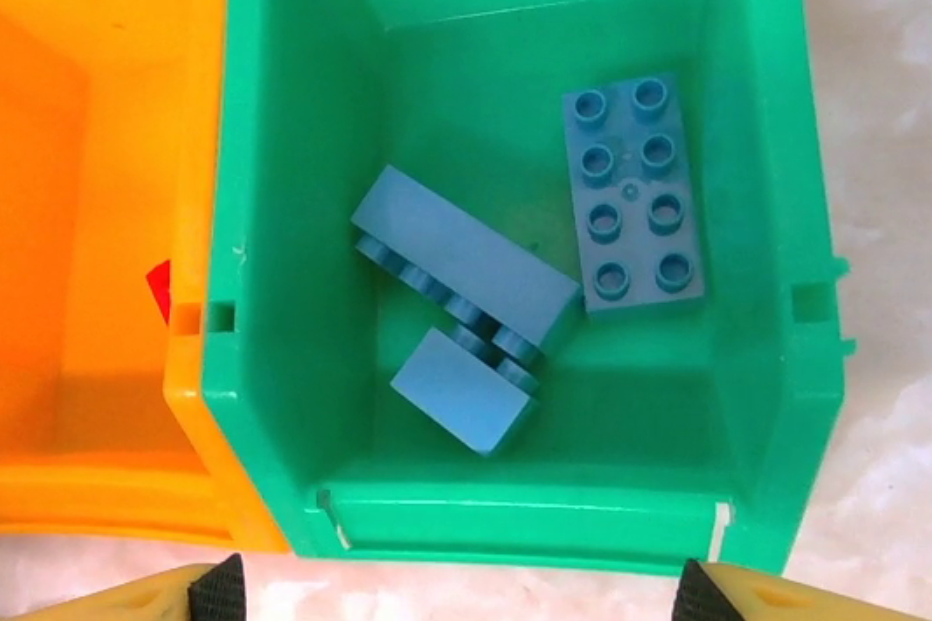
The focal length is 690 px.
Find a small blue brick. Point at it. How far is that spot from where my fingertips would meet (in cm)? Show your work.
Where the fingertips would meet: pixel (457, 598), depth ≈ 9.3 cm
Small blue brick: pixel (455, 387), depth ≈ 17.7 cm
Forward = object depth − fingertip depth = 17.7 − 9.3 = 8.4 cm
Right of the fingertips ≈ 0.0 cm
Down from the fingertips ≈ -2.3 cm
Distance = √(forward² + right² + down²) = √(8.4² + 0.0² + (-2.3)²) = 8.7 cm
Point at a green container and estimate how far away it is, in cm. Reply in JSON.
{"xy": [420, 41], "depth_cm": 22.7}
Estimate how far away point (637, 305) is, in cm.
18.2
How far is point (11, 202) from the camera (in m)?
0.23
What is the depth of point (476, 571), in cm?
20.3
